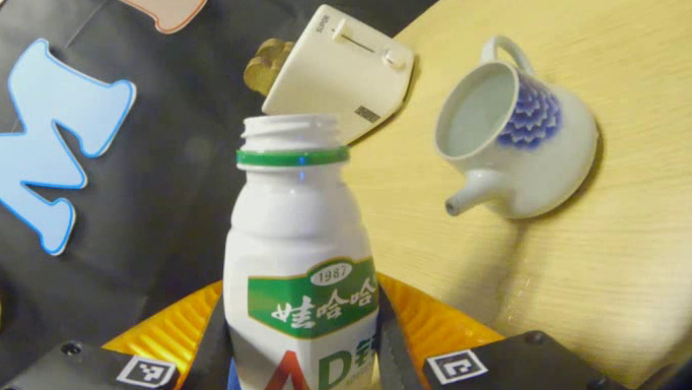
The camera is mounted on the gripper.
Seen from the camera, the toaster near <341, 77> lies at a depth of 15.6 inches.
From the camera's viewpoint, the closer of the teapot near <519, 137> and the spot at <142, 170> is the teapot near <519, 137>.
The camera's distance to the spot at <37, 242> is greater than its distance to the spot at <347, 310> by 13.1 inches.
